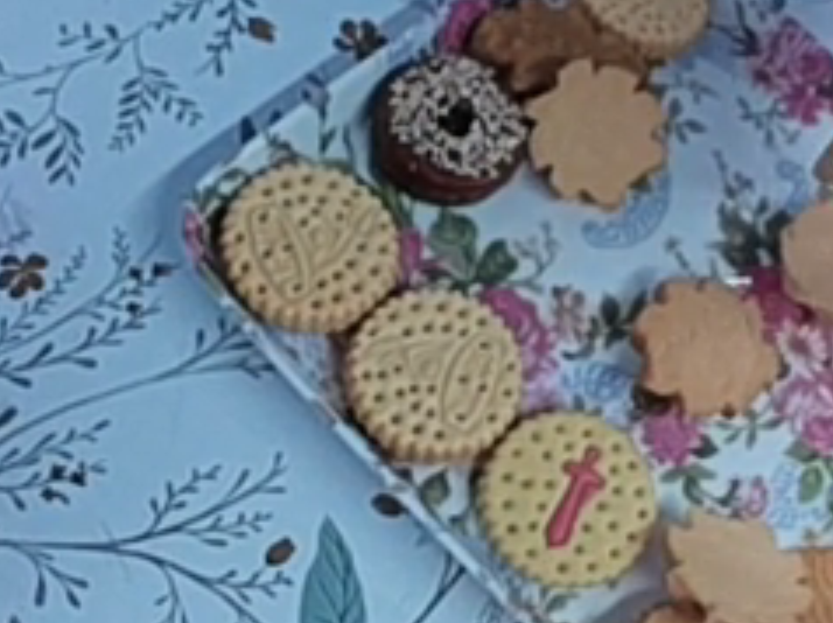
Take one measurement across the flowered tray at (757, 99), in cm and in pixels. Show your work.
Real size ≈ 20.8 cm
Opposite edges: (394, 21), (829, 542)
Apparent size = √((829 - 394)² + (542 - 21)²) = 679 px
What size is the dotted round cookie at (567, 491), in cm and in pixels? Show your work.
Real size ≈ 4.6 cm
Opposite edges: (567, 414), (567, 586)
Apparent size = 586 - 414 = 172 px
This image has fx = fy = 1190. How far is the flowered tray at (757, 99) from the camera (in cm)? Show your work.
Distance from the camera = focal length × real size / apparent size = 1190 × 20.8 / 679 = 36.5 cm
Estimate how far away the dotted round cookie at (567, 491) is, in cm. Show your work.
Distance from the camera = focal length × real size / apparent size = 1190 × 4.6 / 172 = 31.8 cm
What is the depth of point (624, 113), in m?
0.353
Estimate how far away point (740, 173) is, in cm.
37.5
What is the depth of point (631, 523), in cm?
30.5
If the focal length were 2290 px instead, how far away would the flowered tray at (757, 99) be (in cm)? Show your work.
Distance from the camera = focal length × real size / apparent size = 2290 × 20.8 / 679 = 70.2 cm
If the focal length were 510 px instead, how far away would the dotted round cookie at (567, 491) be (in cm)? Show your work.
Distance from the camera = focal length × real size / apparent size = 510 × 4.6 / 172 = 13.6 cm
